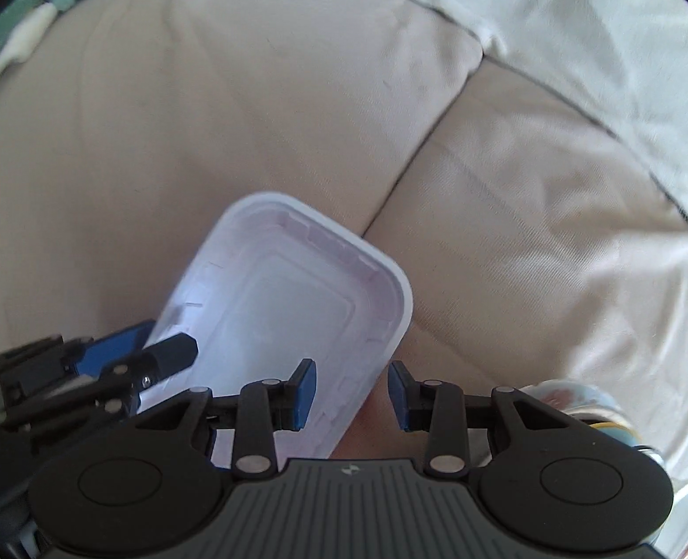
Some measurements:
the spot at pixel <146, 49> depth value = 0.209 metres
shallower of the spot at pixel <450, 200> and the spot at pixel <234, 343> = the spot at pixel <234, 343>
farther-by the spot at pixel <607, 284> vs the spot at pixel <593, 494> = 0.175 metres
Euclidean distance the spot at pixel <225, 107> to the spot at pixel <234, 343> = 0.169 metres
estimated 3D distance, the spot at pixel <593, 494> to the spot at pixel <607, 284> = 0.251 metres
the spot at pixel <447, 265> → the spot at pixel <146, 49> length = 0.331 metres
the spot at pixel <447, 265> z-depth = 0.221 metres
